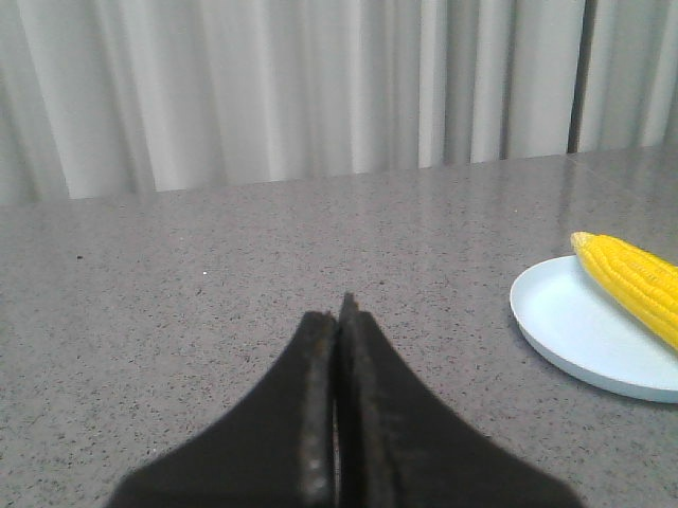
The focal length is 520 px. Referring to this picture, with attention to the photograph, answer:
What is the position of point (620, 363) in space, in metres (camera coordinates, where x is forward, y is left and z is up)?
(0.385, -0.206, -0.098)

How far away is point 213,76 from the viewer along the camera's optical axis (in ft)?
2.504

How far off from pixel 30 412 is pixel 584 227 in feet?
1.857

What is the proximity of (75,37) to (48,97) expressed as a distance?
0.092 metres

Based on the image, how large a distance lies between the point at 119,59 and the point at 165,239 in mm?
286

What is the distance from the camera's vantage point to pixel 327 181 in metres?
0.796

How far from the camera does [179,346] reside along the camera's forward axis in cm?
44.0

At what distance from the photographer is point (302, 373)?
0.291 ft

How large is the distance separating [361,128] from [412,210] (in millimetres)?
184

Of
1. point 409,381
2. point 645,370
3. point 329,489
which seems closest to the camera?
point 329,489

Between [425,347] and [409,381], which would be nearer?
[409,381]

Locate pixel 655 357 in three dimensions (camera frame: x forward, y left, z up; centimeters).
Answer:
(38.8, -23.4, -9.4)

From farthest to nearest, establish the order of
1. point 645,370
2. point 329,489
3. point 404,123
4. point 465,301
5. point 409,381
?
point 404,123, point 465,301, point 645,370, point 409,381, point 329,489

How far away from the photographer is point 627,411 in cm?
34.6

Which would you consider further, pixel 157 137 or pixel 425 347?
pixel 157 137

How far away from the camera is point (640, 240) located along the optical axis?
561 mm

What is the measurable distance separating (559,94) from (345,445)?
0.824 metres

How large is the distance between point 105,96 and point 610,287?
2.279ft

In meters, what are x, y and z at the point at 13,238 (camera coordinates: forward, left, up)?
(0.672, 0.419, -0.010)

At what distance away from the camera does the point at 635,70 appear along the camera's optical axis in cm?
81.4

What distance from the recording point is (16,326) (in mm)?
484

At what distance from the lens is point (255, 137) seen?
792 mm
